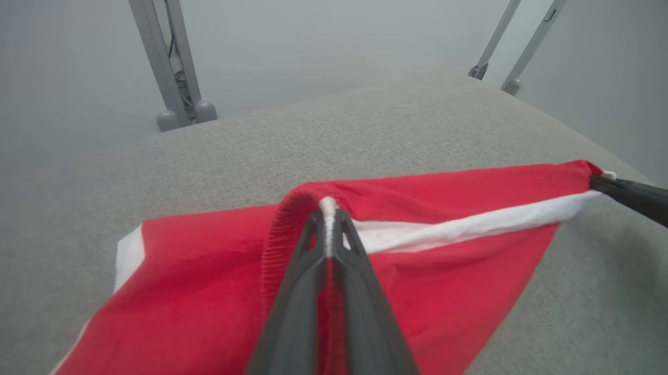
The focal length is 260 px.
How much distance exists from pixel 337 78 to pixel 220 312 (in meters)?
0.68

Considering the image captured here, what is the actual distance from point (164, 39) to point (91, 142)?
240 mm

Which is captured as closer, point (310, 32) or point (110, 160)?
point (110, 160)

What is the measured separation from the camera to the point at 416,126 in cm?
33.0

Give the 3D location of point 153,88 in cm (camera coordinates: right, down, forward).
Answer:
(-34.1, -20.7, 46.9)

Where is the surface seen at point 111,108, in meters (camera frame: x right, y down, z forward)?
(-0.405, -0.164, 0.446)

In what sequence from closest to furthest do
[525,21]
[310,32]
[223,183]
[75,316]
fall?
1. [75,316]
2. [223,183]
3. [310,32]
4. [525,21]

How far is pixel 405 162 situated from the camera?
0.27m

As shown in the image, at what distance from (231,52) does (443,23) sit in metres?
0.61

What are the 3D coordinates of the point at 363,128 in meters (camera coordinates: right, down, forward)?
(0.035, -0.085, 0.313)

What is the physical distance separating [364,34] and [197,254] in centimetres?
67.9

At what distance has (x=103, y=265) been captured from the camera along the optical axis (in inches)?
6.44

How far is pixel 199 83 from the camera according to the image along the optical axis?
20.38 inches

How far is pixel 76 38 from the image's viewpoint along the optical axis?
357 millimetres

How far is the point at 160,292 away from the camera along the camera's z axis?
0.13 metres

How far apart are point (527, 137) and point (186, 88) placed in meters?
0.61

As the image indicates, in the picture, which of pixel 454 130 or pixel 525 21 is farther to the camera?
pixel 525 21

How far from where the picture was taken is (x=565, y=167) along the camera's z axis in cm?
22.7

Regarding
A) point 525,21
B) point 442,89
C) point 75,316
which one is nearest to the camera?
point 75,316

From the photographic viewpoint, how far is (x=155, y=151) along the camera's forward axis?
0.26 m

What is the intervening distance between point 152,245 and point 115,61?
45.4cm

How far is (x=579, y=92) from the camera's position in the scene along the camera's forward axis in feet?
2.44
